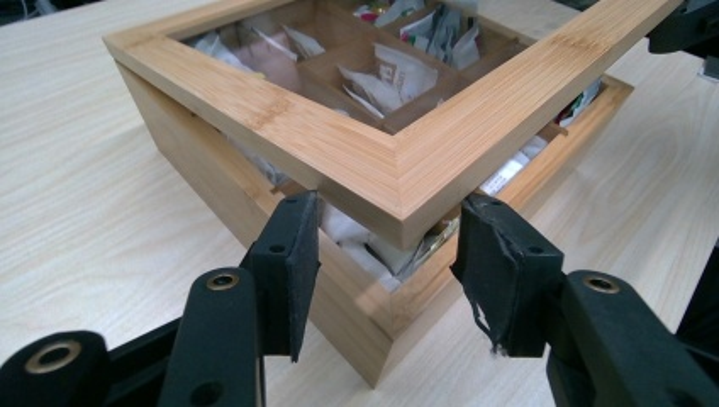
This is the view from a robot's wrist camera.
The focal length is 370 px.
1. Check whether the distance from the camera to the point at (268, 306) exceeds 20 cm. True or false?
False
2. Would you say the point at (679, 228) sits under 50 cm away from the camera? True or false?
True
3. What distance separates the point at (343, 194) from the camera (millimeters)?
99 mm
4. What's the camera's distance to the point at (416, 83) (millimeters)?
240 mm
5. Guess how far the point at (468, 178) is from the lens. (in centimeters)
10.1 cm
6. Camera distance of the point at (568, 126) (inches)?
7.9 in
